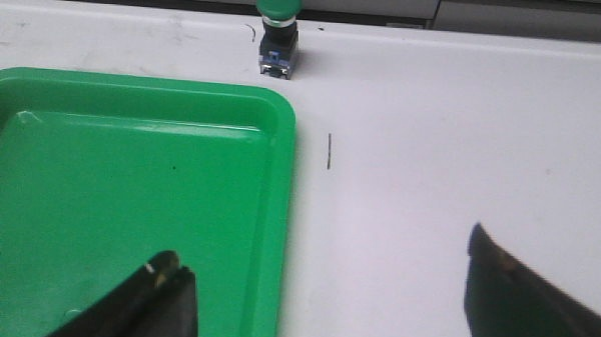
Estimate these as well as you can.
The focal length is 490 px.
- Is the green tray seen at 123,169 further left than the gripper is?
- Yes.
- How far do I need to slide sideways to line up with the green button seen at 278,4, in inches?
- 1.5 in left.
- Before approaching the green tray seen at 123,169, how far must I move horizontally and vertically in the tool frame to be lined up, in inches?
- 6.2 in left; 3.2 in down.
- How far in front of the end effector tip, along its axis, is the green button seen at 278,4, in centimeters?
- 33.1 cm.
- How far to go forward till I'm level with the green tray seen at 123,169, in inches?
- 10.3 in.
